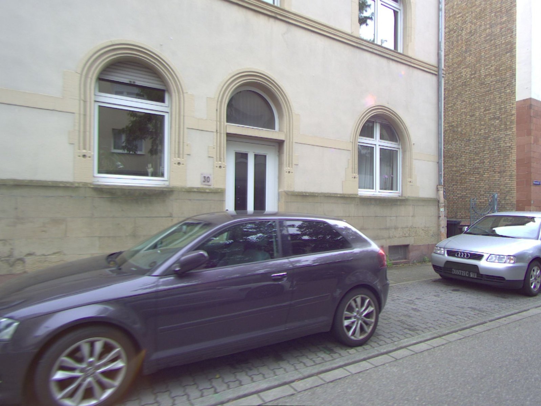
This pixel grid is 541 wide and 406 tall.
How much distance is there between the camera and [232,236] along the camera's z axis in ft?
13.8

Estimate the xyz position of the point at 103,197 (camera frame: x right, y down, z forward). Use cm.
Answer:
(-258, -9, 523)

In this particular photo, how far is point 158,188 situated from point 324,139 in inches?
149

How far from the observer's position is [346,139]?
25.8 feet

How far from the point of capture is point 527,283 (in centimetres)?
576

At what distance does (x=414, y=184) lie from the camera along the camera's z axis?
357 inches

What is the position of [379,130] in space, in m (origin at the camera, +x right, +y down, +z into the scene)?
(3.06, -1.95, 9.25)

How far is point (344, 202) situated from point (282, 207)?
1.65 metres

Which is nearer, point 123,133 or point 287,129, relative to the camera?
point 287,129

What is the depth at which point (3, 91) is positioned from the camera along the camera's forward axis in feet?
15.4

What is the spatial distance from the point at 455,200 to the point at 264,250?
13116 millimetres

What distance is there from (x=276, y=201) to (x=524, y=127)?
11.4 meters

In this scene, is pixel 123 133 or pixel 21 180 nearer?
pixel 21 180

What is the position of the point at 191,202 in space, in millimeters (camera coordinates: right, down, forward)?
(-1387, -10, 5923)

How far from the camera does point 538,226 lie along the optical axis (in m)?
6.23

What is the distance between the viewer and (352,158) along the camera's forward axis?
795cm

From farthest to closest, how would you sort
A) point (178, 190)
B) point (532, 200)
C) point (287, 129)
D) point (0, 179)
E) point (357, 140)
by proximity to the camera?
point (532, 200), point (357, 140), point (287, 129), point (178, 190), point (0, 179)

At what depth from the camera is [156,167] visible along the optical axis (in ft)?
22.5

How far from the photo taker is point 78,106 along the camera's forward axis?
5127 millimetres

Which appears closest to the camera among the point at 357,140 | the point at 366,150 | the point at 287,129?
the point at 287,129

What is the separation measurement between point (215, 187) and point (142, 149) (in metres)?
2.98

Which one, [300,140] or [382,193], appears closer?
[300,140]

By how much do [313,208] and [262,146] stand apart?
1.68 m
